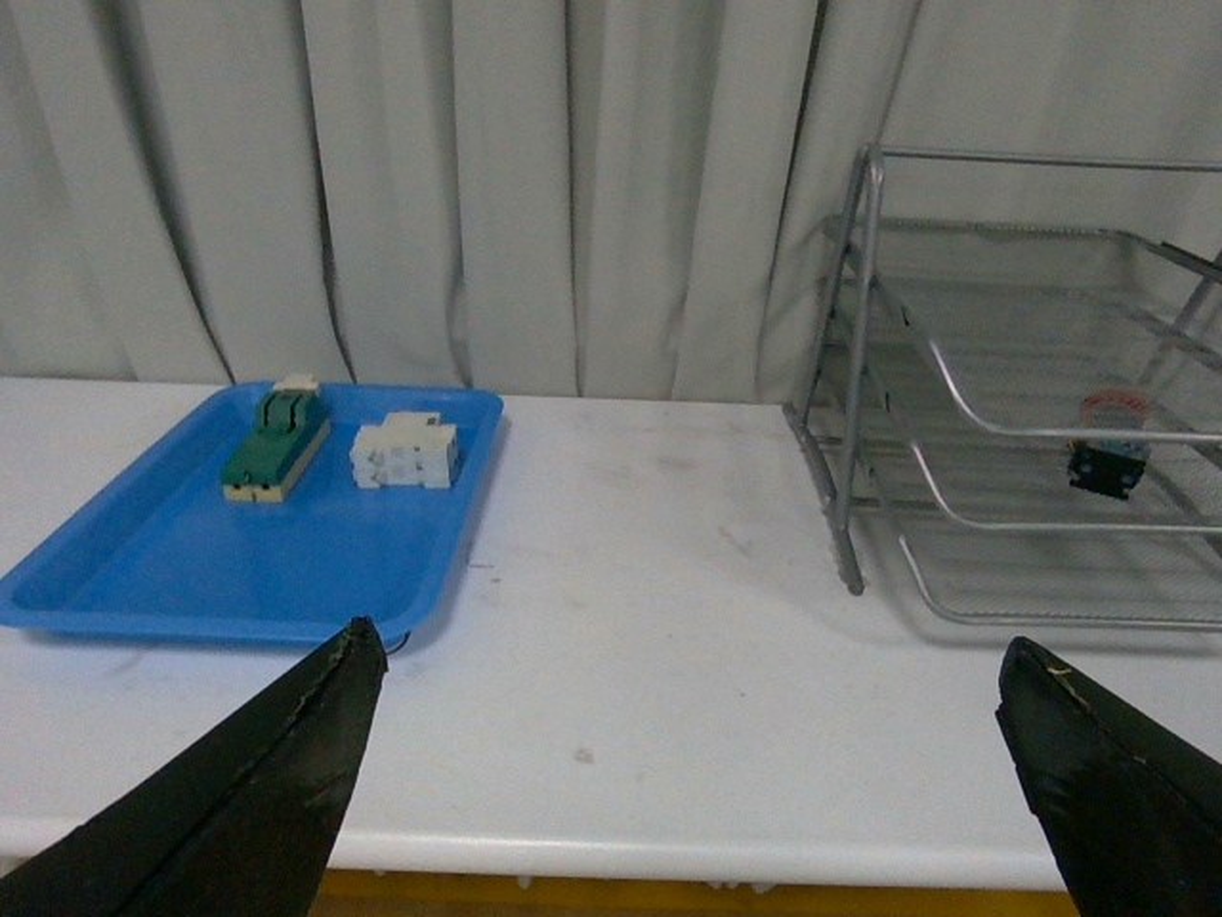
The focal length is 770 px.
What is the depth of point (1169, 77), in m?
0.580
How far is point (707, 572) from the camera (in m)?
0.531
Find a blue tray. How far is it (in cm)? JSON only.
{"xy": [159, 558], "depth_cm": 52.4}
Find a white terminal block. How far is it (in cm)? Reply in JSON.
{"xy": [409, 447], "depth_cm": 59.2}
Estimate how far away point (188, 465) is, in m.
0.612
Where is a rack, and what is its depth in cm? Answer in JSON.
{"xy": [1096, 362], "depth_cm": 66.7}
